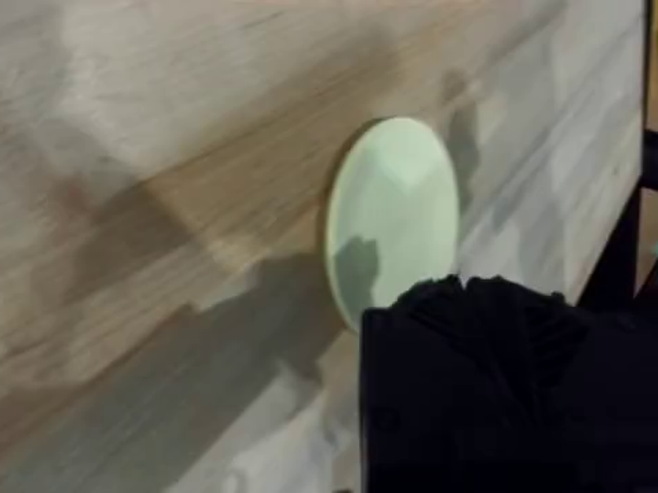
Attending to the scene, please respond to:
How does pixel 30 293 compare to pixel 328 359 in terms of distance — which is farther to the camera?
pixel 328 359

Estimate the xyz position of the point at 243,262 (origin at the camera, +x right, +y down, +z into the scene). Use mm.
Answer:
(-32, 6, 187)

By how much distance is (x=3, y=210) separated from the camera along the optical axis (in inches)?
5.04

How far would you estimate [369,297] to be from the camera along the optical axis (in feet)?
0.813

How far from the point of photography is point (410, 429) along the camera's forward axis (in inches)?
4.81

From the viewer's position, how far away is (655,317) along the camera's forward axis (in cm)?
183.4

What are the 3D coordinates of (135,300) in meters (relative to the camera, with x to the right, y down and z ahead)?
(-0.060, 0.017, 0.157)

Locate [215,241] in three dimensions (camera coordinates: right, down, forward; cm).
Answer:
(-4.0, -0.2, 17.7)

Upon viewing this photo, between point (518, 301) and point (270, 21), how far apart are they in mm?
134

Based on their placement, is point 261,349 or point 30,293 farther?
point 261,349

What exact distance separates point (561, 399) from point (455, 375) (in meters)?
0.028

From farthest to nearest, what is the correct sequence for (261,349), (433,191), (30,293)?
(433,191) > (261,349) > (30,293)

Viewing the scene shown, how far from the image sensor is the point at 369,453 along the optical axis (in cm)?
11.9

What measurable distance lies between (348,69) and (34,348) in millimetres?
160

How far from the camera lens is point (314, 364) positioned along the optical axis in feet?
0.734

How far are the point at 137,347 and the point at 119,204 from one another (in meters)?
0.045

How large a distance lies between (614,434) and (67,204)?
0.480ft

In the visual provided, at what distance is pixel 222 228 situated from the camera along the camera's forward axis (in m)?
0.178

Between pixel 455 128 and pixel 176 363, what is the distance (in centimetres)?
21.3

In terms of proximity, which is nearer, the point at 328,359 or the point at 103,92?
the point at 103,92

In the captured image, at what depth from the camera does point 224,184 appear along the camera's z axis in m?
0.177

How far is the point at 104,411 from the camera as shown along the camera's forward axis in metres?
0.153

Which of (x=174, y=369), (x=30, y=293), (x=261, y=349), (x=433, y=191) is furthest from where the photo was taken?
(x=433, y=191)
